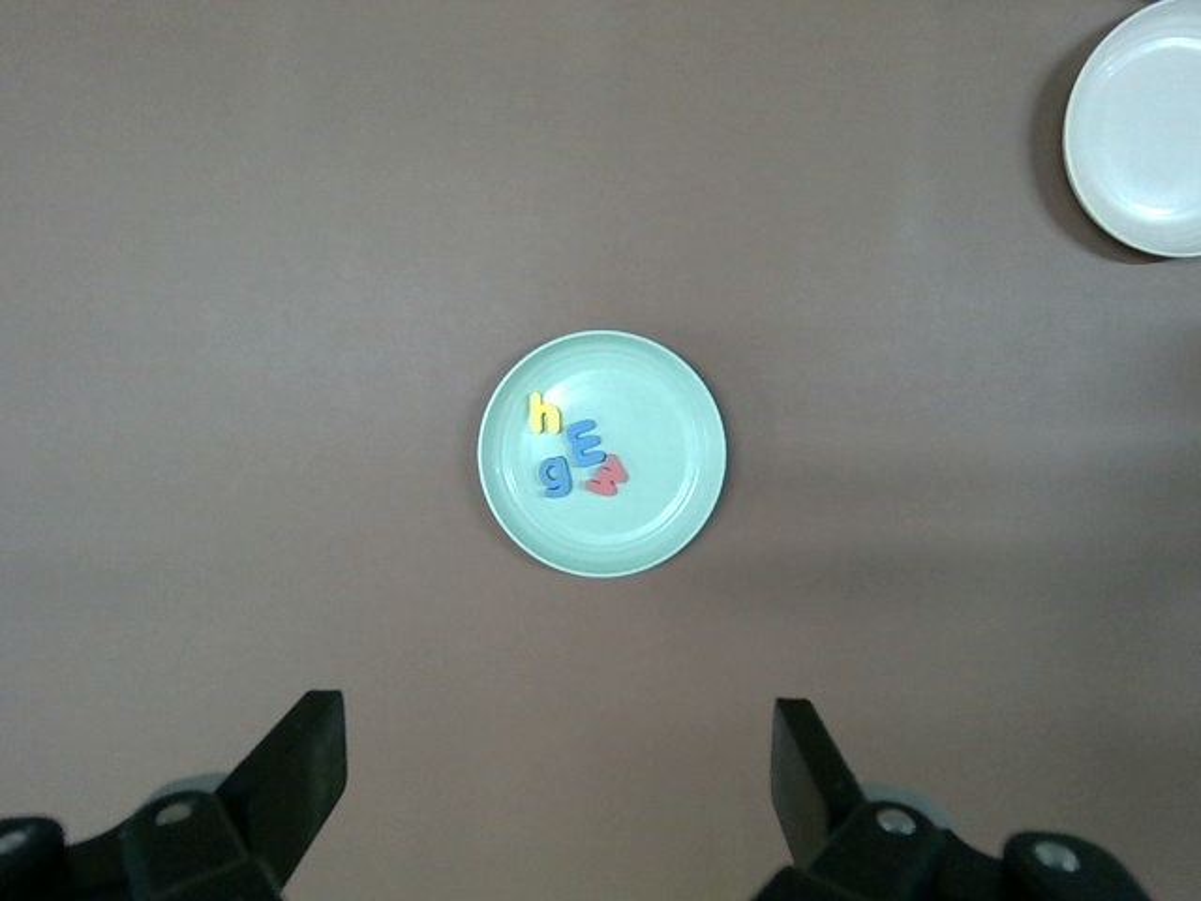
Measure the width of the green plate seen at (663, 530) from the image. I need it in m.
0.202

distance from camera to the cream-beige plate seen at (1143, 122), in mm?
585

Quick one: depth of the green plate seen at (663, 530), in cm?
60.3

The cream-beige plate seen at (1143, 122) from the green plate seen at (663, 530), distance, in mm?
511

